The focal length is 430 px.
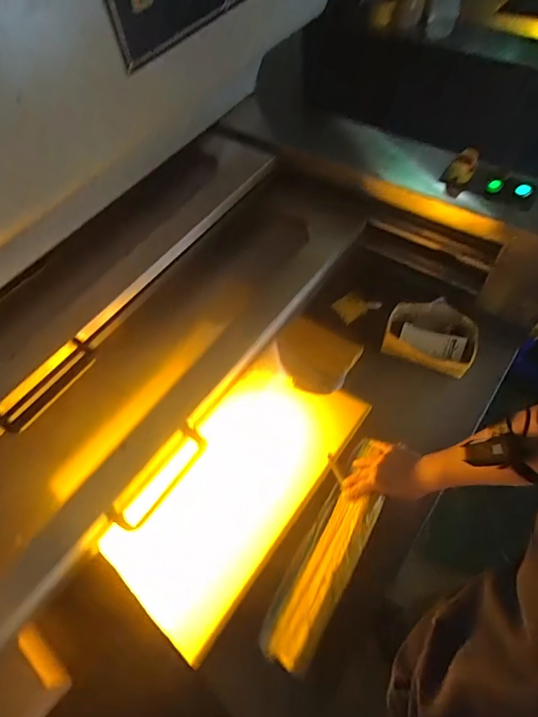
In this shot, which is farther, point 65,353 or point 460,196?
point 460,196

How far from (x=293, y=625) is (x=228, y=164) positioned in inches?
40.43

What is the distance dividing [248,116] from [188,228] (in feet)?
1.045

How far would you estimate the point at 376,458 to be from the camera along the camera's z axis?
781mm

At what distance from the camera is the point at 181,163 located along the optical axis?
1.001 meters

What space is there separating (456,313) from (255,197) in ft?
1.791

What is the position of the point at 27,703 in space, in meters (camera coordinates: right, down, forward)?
(-0.428, 0.613, 0.769)

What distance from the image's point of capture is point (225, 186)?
115.5cm

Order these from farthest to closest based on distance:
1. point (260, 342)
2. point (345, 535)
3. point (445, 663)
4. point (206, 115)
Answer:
point (206, 115)
point (260, 342)
point (345, 535)
point (445, 663)

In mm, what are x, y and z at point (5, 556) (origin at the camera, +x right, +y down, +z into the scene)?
(-518, 389, 850)

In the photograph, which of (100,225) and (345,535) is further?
(100,225)

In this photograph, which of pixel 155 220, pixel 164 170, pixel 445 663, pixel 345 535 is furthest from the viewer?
pixel 155 220

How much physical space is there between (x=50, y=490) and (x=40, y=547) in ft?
0.360

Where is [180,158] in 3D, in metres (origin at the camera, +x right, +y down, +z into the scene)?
(-0.202, -0.458, 0.990)

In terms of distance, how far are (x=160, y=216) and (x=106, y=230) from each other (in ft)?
0.464

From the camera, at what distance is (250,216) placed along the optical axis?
3.647 ft

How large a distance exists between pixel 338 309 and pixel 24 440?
77.9 cm

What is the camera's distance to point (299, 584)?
29.64 inches

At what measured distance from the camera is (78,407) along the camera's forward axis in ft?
3.007

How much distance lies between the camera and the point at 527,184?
85.4 cm

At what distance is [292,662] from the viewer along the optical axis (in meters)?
0.651

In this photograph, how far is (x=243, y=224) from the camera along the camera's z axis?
1.141m

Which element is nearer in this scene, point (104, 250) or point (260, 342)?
point (260, 342)
